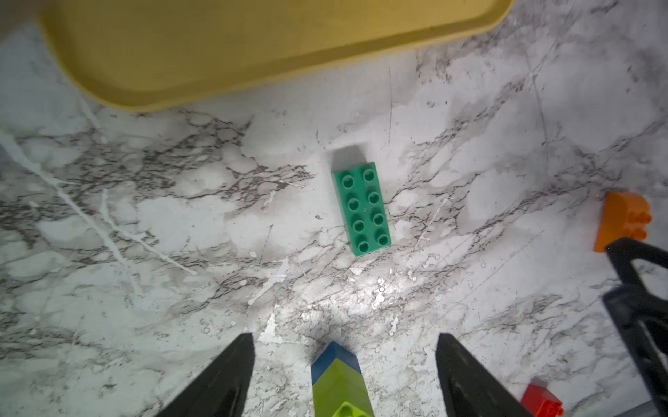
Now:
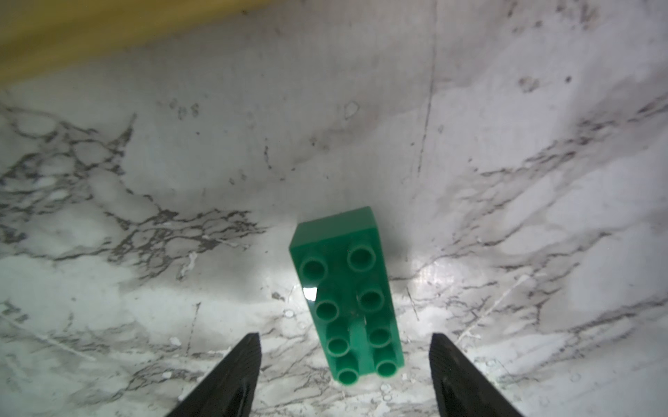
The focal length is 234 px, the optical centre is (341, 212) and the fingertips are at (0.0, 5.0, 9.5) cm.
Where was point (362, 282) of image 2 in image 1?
[367, 192]
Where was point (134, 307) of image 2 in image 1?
[231, 230]
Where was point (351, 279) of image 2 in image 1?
[365, 187]
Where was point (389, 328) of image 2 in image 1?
[383, 215]
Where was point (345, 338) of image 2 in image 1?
[362, 222]
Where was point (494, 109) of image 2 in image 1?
[418, 114]
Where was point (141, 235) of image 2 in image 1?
[245, 181]
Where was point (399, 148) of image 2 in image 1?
[379, 132]
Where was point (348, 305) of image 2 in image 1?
[361, 206]
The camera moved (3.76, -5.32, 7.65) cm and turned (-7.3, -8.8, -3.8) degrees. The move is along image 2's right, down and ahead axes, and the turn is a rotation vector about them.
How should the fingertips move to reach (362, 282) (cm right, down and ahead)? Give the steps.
Match in image 1: (367, 192)
Lens distortion: small
Corrected for the turn = (367, 192) rotated by (7.3, 8.8, 3.8) degrees = (408, 163)
Parallax in y = 163 - 282 = -119 px
Pixels from centre = 163 - 212 = -49 px
Depth = (focal length * move down - pixels from centre * move ahead) / parallax = (234 * (-5.32) - (-49) * 7.65) / (-119) = (-1244.88 - (-374.85)) / (-119) = -870.03 / (-119) = 7.3 cm
Right of the camera ≈ 0.7 cm
Down from the camera ≈ 2.0 cm
Offset = (right, down, depth) - fingertips = (0.7, 2.0, 7.3) - (0.0, 5.0, 9.5) = (0.7, -3.0, -2.2) cm
Between the fingers? no
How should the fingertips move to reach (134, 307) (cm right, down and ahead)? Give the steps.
Match in image 1: (231, 230)
Lens distortion: small
Corrected for the turn = (231, 230) rotated by (7.3, 8.8, 3.8) degrees = (272, 194)
Parallax in x = 272 - 134 = 138 px
Pixels from centre = 272 - 341 = -69 px
Depth = (focal length * move right - pixels from centre * move ahead) / parallax = (234 * 3.76 - (-69) * 7.65) / 138 = (879.84 - (-527.85)) / 138 = 1407.69 / 138 = 10.2 cm
Right of the camera ≈ -9.1 cm
Down from the camera ≈ 3.9 cm
Offset = (right, down, depth) - fingertips = (-9.1, 3.9, 10.2) - (0.0, 5.0, 9.5) = (-9.1, -1.1, 0.7) cm
Between the fingers? no
